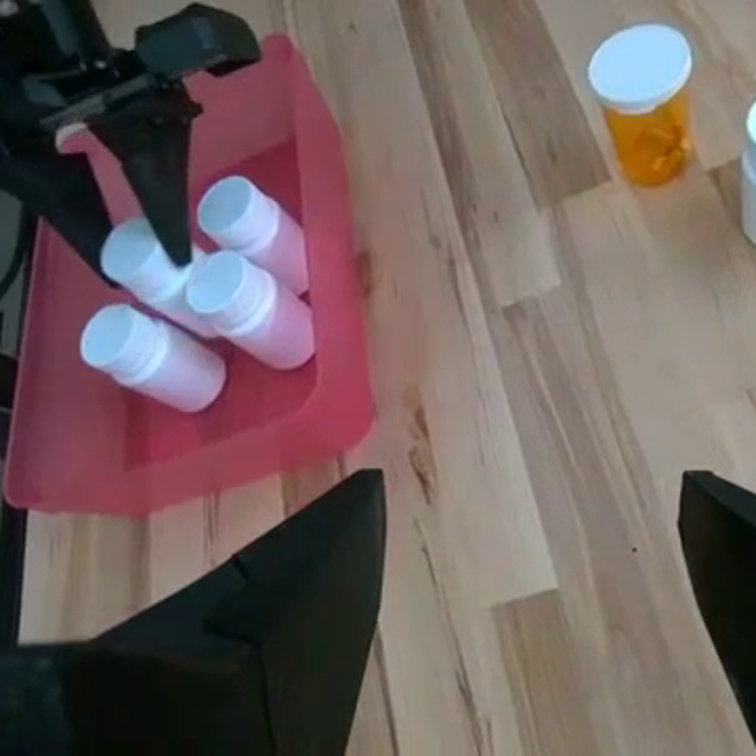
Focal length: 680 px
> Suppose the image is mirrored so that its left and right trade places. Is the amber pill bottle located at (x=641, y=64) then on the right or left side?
Left.
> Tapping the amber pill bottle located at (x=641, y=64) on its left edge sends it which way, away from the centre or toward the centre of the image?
Away from the centre.
